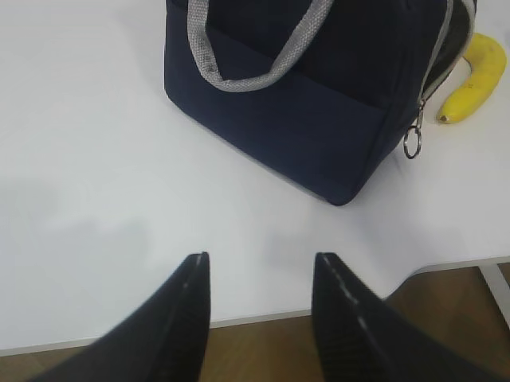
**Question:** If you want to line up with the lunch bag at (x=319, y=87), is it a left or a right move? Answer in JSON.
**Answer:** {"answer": "right"}

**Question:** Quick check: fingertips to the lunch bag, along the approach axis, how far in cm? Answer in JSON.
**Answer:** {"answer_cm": 17.6}

